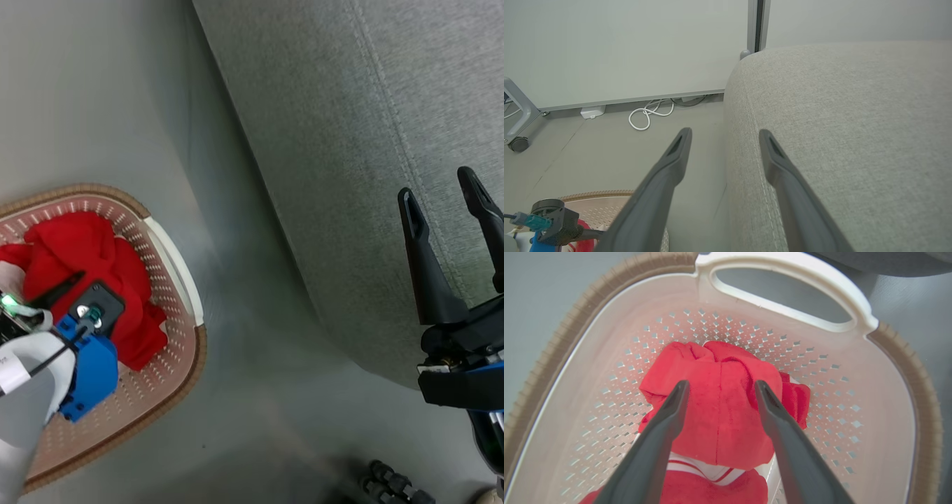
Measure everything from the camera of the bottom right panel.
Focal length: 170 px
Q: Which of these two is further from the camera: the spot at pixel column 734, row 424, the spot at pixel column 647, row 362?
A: The spot at pixel column 647, row 362.
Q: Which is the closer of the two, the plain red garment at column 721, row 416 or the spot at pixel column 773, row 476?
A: The plain red garment at column 721, row 416.
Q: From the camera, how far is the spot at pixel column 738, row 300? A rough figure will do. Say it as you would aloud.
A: One hundred twenty-eight millimetres.
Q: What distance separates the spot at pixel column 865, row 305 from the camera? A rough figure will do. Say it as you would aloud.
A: Ninety-six millimetres.
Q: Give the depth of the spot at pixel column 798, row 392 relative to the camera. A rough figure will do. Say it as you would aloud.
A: One hundred eighty millimetres.
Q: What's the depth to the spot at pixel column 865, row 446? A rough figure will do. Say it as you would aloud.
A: One hundred twenty-three millimetres.
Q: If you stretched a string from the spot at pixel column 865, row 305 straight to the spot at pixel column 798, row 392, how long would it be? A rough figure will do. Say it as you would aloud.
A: One hundred three millimetres.
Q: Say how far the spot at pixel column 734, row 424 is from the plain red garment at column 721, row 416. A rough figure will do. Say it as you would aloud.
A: Thirteen millimetres.
